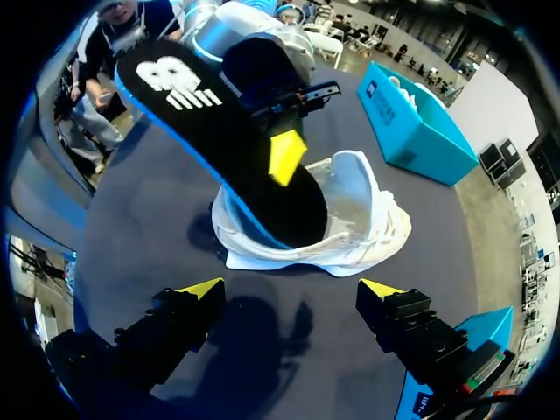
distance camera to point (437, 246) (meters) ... 0.316
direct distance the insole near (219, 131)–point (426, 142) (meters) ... 0.403
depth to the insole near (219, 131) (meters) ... 0.094
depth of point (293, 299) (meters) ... 0.229
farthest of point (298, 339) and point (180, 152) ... point (180, 152)
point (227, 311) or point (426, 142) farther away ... point (426, 142)
